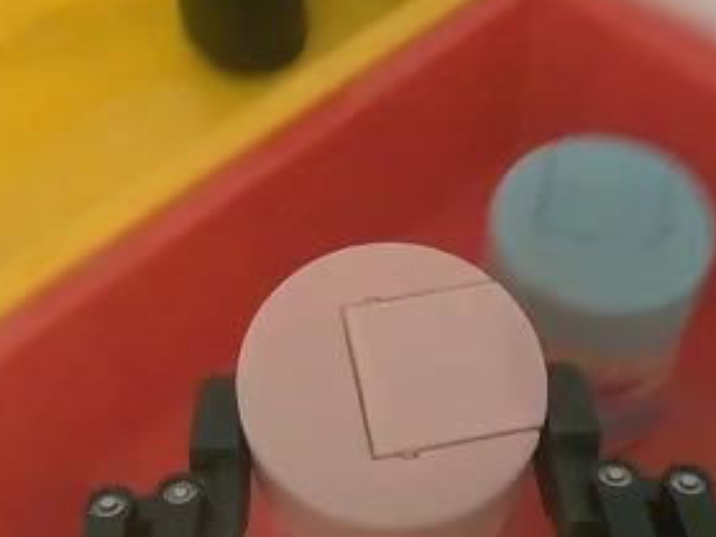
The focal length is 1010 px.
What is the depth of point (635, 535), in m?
0.140
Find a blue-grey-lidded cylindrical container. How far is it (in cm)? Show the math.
Location: (607, 233)
Edge pixels: (545, 149), (676, 347)
Span in pixels = sqrt((676 - 545)^2 + (347 - 149)^2) = 237 px
True span ≈ 5.3 cm
Depth = focal length * true span / span in pixels = 1010 * 5.3 / 237 = 22.6 cm
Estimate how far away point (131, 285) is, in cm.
24.0
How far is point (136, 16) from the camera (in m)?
0.387
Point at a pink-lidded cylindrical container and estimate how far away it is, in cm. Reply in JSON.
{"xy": [379, 351], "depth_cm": 16.1}
